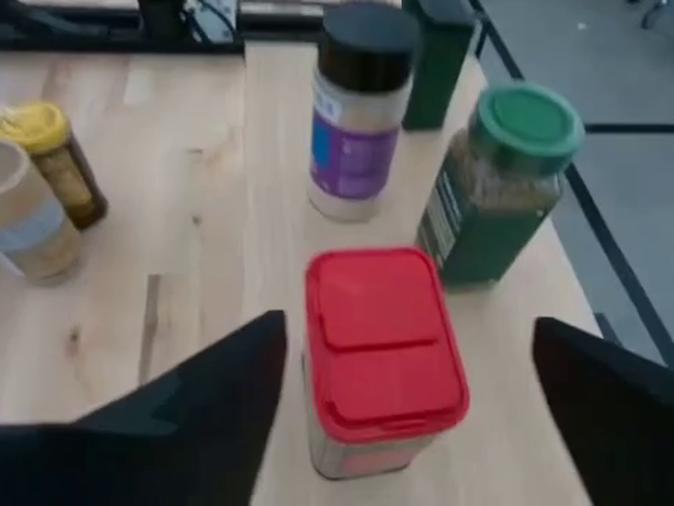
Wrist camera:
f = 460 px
> In the camera's image, would moving the green-lidded jar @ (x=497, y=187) straight to the right head it toward the lid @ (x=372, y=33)?
no
> Suppose the green-lidded jar stays put and the gripper edges right from the camera's view. Does the gap between them shrink?
yes
